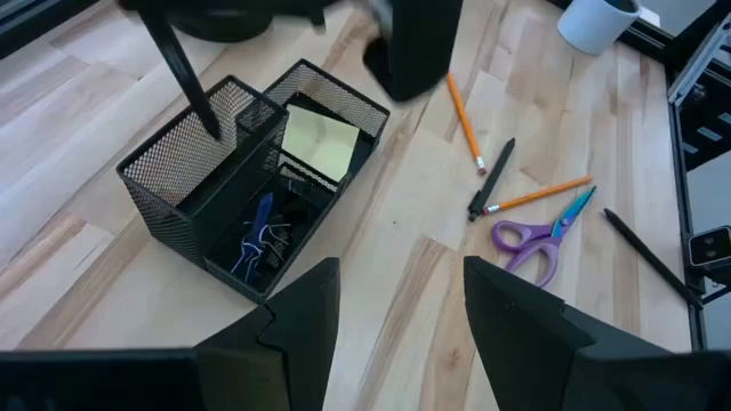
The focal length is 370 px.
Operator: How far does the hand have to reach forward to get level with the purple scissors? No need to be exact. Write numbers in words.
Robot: twenty-three centimetres
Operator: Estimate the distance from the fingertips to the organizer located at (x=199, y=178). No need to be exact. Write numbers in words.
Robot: twenty-five centimetres
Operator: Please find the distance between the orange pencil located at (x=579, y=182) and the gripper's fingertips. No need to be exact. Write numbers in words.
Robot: thirty-six centimetres
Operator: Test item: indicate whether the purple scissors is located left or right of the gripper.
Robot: right
